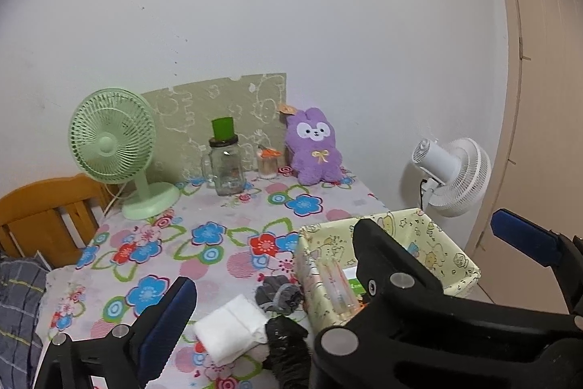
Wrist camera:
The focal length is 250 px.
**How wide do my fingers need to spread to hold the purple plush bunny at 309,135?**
12 cm

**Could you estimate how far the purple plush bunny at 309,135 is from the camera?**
62 cm

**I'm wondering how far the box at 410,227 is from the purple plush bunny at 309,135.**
37 cm

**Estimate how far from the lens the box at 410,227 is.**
36 cm

